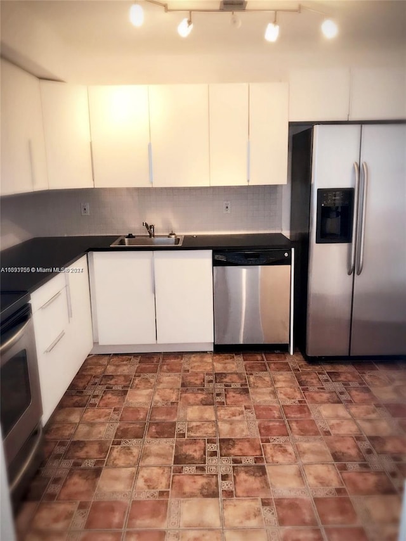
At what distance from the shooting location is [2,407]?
1.40 metres

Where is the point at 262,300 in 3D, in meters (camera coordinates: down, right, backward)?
(0.21, 0.40, -2.79)

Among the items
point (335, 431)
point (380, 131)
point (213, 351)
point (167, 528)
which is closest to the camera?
point (167, 528)

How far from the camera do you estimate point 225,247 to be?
272cm

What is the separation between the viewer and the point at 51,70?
2.42 metres

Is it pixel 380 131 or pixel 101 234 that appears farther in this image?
pixel 101 234

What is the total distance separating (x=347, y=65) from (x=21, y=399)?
105 inches

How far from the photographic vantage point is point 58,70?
2512 mm

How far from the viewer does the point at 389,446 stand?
1611mm

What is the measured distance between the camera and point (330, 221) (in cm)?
257

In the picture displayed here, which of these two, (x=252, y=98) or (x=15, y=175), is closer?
(x=15, y=175)

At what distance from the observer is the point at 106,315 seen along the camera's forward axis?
2.82 meters

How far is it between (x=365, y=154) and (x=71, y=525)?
239 centimetres

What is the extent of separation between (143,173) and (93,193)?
0.53 metres

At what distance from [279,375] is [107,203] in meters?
1.77

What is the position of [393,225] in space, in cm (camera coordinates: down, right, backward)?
(-28, 118, -253)

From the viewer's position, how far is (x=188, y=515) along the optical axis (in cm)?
154

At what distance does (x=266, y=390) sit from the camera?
2.41 meters

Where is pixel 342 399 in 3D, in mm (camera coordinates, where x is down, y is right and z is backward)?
(726, 786, -2303)

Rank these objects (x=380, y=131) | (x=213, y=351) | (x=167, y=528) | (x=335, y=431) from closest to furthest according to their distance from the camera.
(x=167, y=528) < (x=335, y=431) < (x=380, y=131) < (x=213, y=351)

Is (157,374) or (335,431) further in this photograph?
(157,374)

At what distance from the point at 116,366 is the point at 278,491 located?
1.44m

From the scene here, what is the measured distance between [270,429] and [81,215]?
2068mm
